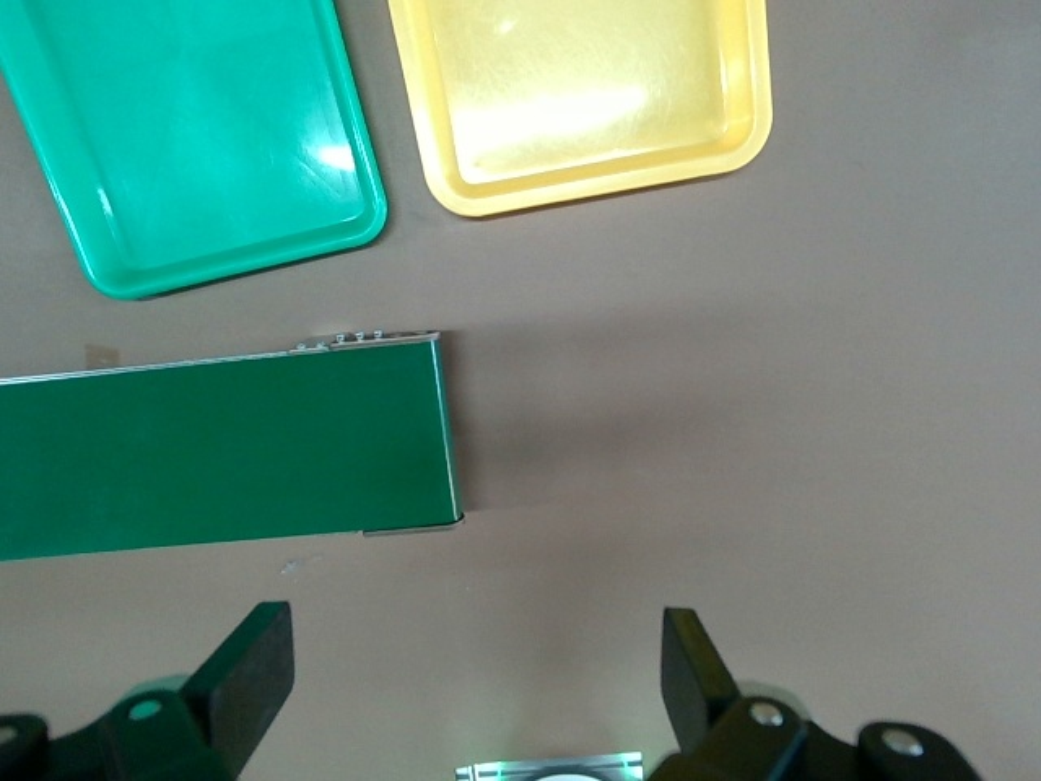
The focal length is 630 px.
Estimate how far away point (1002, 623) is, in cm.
61.5
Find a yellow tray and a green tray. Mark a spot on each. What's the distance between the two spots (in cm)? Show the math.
Yellow tray: at (547, 101), depth ≈ 48.9 cm
Green tray: at (197, 126), depth ≈ 49.6 cm
Offset in the image plane ≈ 27.8 cm
Depth offset = 49.6 - 48.9 = 0.7 cm
Straight-line distance = √(offset in the image plane² + depth offset²) = √(27.8² + 0.7²) = 27.8 cm
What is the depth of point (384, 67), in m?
0.484
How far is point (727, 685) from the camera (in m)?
0.116
